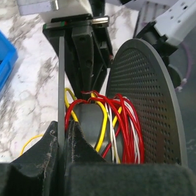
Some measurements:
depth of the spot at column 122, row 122 170 mm.
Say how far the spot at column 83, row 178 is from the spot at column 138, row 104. 139 mm.
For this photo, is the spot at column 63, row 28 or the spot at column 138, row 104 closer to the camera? The spot at column 138, row 104.
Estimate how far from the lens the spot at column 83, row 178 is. 32 mm.
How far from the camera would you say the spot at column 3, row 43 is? 497 mm.
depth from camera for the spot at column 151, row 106 147 mm.
